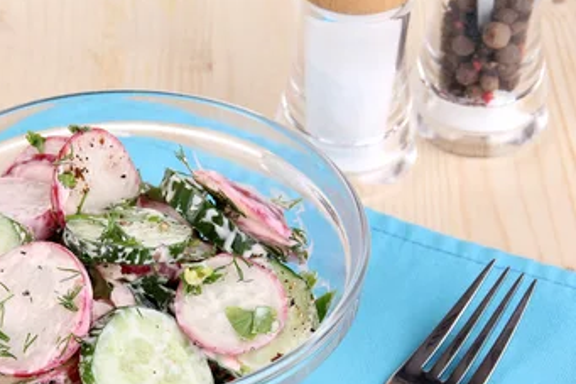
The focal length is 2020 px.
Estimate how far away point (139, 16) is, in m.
0.726
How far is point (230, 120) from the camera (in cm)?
58.7
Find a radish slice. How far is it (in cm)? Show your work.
Location: (31, 308)
Edge pixels: (2, 373), (59, 246)
Size in the image = √((59 - 2)² + (373 - 246)²) = 139 px
Actual size ≈ 3.4 cm
Distance = focal length × actual size / size in the image = 2020 × 3.4 / 139 = 49.4 cm
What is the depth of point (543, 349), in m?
0.562
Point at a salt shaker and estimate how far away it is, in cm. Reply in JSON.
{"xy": [355, 0], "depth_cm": 60.3}
